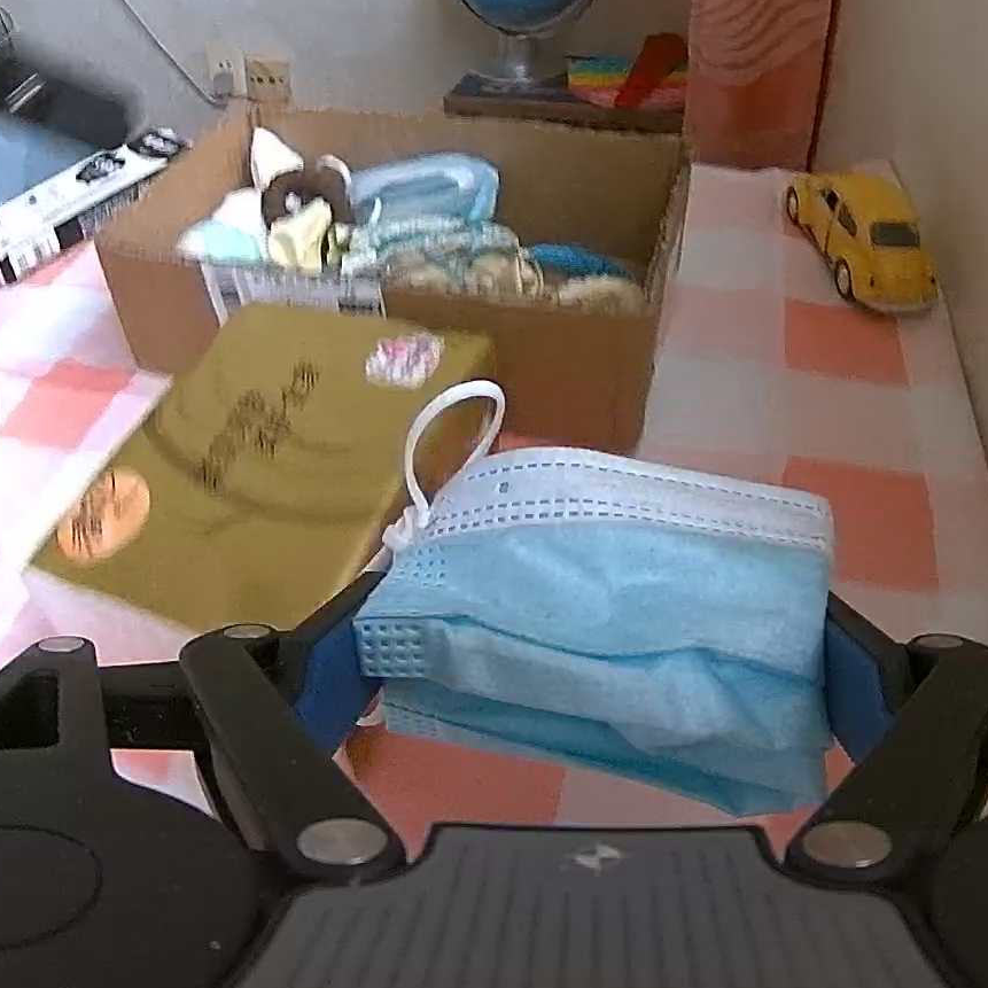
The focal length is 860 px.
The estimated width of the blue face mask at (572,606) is 6.6 centimeters.
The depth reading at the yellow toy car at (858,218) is 39.2 centimeters.
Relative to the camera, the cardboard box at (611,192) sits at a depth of 38.6 centimeters.
